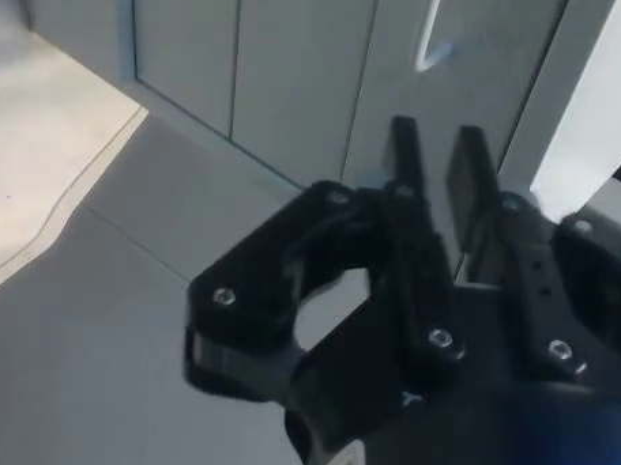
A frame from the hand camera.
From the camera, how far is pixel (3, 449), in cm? That's 123.0 centimeters.
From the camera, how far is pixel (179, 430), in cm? That's 120.0 centimeters.
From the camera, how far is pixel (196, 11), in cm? That's 43.7 centimeters.
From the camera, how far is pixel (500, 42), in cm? That's 32.4 centimeters.
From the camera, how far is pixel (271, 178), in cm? That's 46.6 centimeters.
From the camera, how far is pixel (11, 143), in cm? That's 58.5 centimeters.
